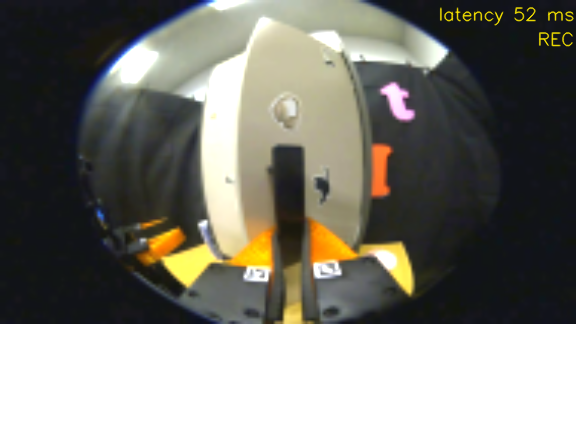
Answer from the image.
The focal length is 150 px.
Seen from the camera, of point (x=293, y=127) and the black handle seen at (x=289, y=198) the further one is point (x=293, y=127).
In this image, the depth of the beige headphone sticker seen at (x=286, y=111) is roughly 16cm.
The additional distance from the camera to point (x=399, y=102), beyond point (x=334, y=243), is 48cm.
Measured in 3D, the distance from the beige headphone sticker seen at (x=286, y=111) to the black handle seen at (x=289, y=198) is 11cm.
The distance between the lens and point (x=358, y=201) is 27cm.
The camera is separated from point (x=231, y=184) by 42cm.
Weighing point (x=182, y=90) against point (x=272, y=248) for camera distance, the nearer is point (x=272, y=248).
